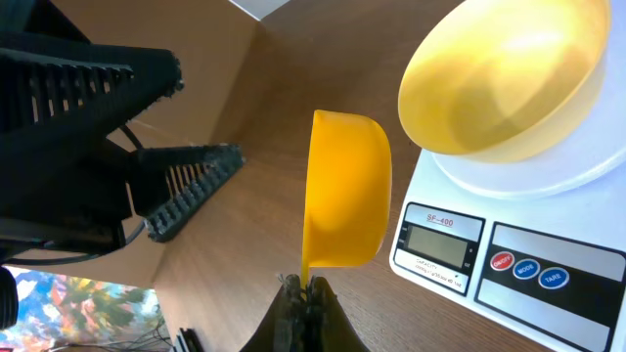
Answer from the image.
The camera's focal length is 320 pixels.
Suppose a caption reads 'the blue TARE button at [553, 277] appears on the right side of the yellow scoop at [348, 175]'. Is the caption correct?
Yes
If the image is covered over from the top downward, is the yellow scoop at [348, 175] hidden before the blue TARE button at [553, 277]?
Yes
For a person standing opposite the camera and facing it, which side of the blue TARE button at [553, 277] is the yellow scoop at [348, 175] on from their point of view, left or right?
Right
